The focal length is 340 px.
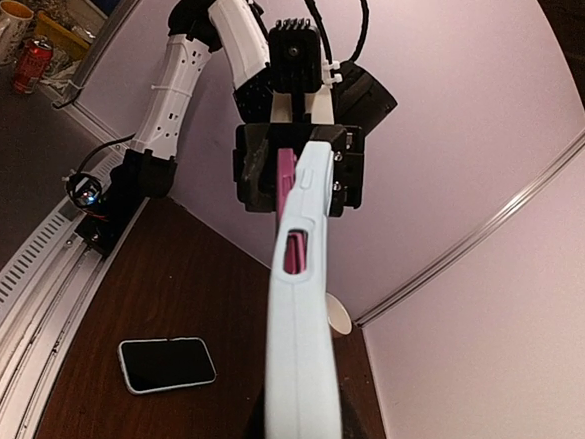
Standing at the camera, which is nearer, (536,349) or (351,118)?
(351,118)

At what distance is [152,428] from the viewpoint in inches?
13.86

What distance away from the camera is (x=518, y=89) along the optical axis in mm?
659

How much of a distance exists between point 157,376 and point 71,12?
2.855 ft

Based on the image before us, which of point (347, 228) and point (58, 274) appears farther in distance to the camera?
point (347, 228)

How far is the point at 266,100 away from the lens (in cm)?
33.6

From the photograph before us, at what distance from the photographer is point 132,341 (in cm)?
41.2

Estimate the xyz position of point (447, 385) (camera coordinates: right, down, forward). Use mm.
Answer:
(369, 400, 690)

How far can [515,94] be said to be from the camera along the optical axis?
2.184ft

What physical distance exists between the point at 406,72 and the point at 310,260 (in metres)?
0.688

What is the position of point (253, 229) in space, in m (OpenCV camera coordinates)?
(-0.092, 0.024, 0.801)

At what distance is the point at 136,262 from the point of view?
1.729 ft

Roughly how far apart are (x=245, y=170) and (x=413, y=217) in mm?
726

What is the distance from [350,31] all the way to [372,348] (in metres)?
0.834

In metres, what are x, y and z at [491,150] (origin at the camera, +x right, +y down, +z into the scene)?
(0.505, -0.176, 0.750)

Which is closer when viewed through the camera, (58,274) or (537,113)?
(58,274)

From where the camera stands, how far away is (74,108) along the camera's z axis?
0.616 m

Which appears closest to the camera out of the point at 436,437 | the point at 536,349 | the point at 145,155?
the point at 145,155

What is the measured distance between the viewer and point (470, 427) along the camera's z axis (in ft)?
1.894

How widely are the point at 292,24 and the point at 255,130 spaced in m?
0.082

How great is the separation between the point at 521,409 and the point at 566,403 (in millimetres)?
101

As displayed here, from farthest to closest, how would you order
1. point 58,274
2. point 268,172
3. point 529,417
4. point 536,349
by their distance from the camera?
point 536,349
point 529,417
point 58,274
point 268,172

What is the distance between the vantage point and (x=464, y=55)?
61.8 centimetres
